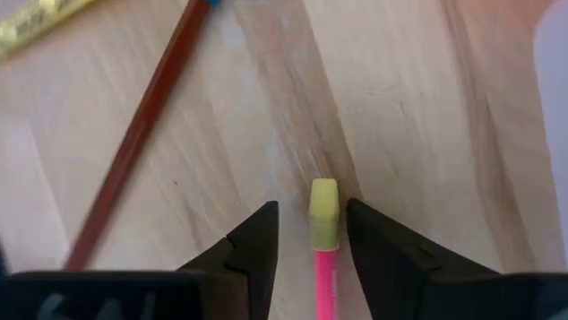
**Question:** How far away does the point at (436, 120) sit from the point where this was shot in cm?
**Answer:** 10.0 cm

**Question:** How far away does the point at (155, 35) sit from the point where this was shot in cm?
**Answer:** 12.1 cm

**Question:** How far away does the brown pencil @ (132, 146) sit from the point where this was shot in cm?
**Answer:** 13.2 cm

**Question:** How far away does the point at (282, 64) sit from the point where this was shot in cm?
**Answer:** 11.0 cm

